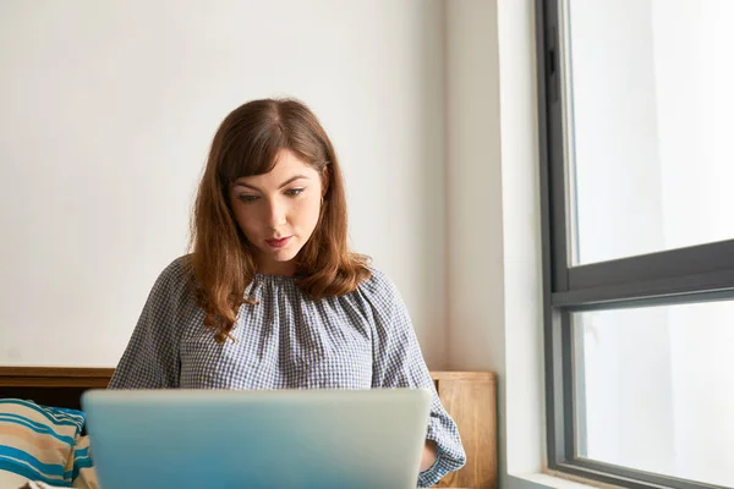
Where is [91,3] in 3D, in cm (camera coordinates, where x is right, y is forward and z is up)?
(-75, 220, 66)

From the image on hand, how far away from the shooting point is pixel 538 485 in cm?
196

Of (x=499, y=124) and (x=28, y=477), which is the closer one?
(x=28, y=477)

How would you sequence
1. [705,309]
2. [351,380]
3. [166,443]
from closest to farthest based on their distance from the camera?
[166,443] < [351,380] < [705,309]

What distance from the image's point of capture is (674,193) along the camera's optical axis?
1815 millimetres

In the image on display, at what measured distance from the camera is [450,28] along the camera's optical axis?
2.58 meters

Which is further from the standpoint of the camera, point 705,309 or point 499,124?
point 499,124

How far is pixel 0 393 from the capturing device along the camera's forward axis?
194 centimetres

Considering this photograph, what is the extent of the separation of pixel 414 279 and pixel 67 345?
1.01 metres

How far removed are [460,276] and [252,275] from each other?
46.2 inches

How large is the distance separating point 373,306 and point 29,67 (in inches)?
51.2

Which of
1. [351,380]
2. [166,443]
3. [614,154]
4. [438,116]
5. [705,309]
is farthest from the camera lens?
[438,116]

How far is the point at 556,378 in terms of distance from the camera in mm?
2145

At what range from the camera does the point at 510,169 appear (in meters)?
2.25

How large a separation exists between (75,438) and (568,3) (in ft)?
5.54

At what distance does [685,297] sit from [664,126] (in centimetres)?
41

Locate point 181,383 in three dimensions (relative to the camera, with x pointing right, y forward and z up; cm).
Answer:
(-29, 128, -22)

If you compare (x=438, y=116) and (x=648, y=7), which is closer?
(x=648, y=7)

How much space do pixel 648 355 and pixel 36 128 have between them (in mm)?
1637

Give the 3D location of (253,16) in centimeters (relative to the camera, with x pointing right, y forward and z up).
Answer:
(-33, 238, 67)

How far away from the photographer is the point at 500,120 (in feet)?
7.43

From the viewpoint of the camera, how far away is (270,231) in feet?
4.16

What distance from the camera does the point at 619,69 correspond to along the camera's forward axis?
205 centimetres
